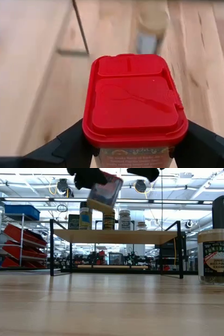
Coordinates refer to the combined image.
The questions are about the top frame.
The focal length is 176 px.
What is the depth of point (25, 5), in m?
0.282
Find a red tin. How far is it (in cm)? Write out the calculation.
Position in the image: (133, 104)
Edge pixels: (83, 121), (187, 121)
Apparent size = 187 - 83 = 104 px
Physical size ≈ 4.4 cm
Depth = focal length × physical size / apparent size = 176 × 4.4 / 104 = 7.4 cm
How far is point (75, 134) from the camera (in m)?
0.076
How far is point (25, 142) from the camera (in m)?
0.187
